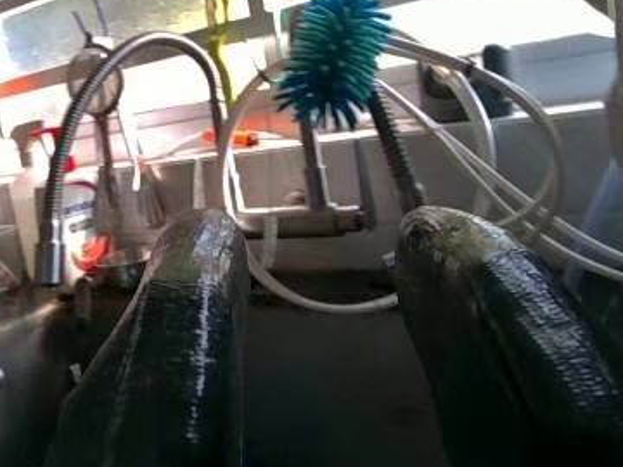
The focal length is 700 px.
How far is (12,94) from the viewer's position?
0.863 metres

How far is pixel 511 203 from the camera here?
0.514 meters

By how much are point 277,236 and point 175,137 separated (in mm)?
210

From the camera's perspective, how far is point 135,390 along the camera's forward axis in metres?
0.061

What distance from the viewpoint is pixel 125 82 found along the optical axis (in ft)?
2.445

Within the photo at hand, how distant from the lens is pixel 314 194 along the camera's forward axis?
605 mm

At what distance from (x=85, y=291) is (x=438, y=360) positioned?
71.4cm

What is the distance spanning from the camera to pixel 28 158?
2.602 feet

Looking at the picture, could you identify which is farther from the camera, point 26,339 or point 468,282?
point 26,339

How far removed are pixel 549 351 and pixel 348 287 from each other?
551mm

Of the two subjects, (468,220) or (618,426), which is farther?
(468,220)

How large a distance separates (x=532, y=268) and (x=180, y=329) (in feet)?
0.125

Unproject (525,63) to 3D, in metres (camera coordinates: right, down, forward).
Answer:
(0.172, -0.139, 0.566)

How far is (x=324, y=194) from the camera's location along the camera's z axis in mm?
605

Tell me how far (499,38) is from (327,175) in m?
0.183

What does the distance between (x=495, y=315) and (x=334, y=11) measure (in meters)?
0.384

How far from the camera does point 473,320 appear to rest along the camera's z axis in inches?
2.92

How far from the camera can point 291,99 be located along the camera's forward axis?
43.3 cm

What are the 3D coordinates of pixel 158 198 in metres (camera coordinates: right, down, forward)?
(-0.173, -0.040, 0.758)

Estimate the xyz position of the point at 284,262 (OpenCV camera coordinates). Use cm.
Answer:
(-2.7, 2.6, 64.5)

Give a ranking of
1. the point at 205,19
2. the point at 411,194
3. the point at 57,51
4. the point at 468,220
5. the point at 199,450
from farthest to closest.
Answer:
the point at 57,51 > the point at 205,19 > the point at 411,194 > the point at 468,220 > the point at 199,450

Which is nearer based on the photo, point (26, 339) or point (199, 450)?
point (199, 450)

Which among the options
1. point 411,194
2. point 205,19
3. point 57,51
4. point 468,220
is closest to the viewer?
point 468,220
